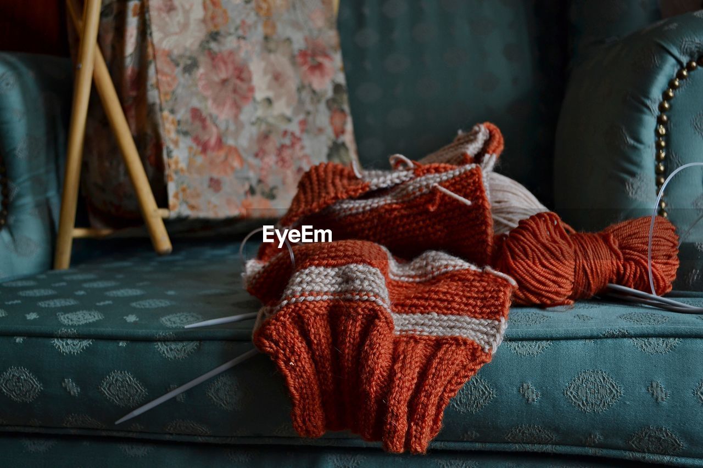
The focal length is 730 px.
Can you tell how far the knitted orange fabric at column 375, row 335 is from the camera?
0.657 metres
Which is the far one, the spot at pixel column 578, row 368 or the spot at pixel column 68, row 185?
the spot at pixel column 68, row 185
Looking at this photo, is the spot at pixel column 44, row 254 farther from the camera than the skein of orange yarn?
yes
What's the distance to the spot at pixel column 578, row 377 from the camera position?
0.675 metres
